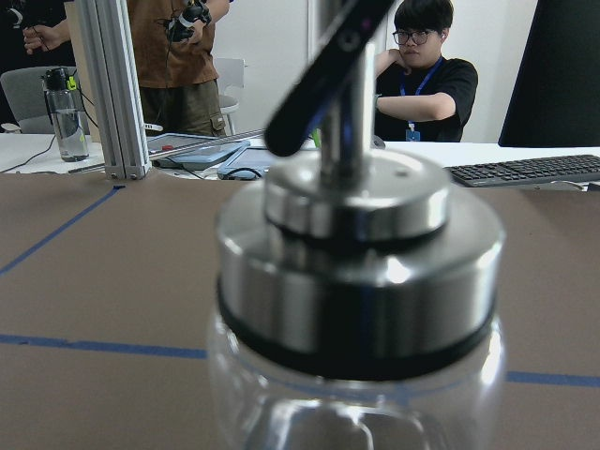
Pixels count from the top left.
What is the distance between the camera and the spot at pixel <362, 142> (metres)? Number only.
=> 0.218
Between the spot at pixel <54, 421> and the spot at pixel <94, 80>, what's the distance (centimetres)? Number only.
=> 50.7
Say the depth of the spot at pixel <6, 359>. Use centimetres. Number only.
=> 32.9
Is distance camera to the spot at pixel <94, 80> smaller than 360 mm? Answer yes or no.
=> no
